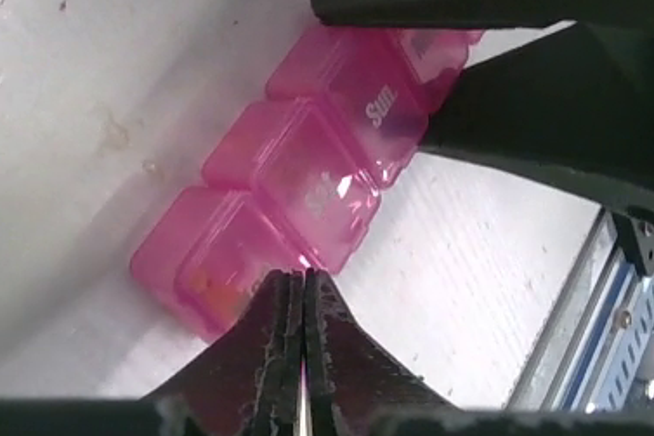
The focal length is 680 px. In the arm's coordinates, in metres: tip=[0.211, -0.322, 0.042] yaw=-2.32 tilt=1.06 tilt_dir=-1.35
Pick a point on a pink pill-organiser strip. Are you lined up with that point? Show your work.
Pink pill-organiser strip: at (302, 167)
Where the gripper would land if lowered straight down: (219, 267)
Offset right in the image ≈ 0.006 m
Offset up in the image ≈ 0.025 m
Image right, in the arm's axes = (cos(yaw), sin(yaw)) = (cos(-2.32), sin(-2.32)) = (-0.681, -0.732)
Image up, in the arm's axes = (-sin(yaw), cos(yaw)) = (0.732, -0.681)
Move = offset right × image right + offset up × image up = 0.006 × (-0.681, -0.732) + 0.025 × (0.732, -0.681) = (0.014, -0.021) m
New position = tip + move = (0.211, -0.322) + (0.014, -0.021) = (0.225, -0.343) m
Length of the move = √(0.014² + (-0.021)²) = 0.025 m
Lined up (within 0.02 m)? 0.025 ≥ 0.02, so no
